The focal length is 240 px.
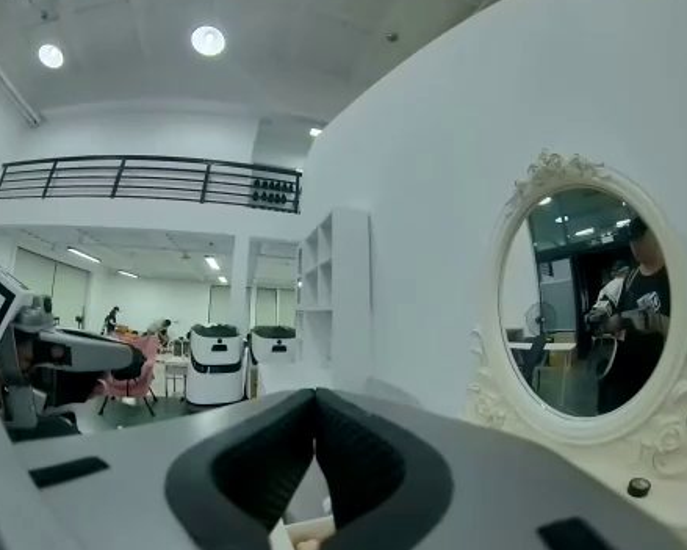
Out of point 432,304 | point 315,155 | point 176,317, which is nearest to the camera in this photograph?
point 432,304

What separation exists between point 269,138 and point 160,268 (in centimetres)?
382.6

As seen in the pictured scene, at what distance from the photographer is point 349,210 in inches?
59.10

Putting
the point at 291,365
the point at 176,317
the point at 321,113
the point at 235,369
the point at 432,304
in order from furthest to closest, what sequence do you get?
1. the point at 176,317
2. the point at 321,113
3. the point at 235,369
4. the point at 291,365
5. the point at 432,304

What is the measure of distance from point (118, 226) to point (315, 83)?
420.9cm

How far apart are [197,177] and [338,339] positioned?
343.5 centimetres

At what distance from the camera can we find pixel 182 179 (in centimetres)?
301.1

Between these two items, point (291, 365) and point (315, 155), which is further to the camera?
point (315, 155)

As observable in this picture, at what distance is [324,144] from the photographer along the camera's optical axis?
8.804 feet

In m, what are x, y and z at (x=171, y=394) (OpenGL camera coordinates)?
(-2.358, -1.679, -2.572)

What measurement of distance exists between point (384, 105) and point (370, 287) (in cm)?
121.8

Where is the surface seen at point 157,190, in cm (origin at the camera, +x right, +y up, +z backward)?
(-280.3, 131.6, -284.7)

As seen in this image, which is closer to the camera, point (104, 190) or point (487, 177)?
point (487, 177)

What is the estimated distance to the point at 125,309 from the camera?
176.92 inches

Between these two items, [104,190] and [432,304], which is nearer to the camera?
[432,304]

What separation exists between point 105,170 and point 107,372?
4602 millimetres

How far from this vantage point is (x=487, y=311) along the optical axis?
0.67m

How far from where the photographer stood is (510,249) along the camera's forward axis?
2.101ft

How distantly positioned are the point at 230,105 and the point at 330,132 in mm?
2604

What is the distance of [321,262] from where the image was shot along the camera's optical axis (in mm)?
1623

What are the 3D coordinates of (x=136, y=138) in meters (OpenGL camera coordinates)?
(-3.507, 2.413, -2.857)

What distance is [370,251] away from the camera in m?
1.49

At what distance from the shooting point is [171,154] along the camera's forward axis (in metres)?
3.07
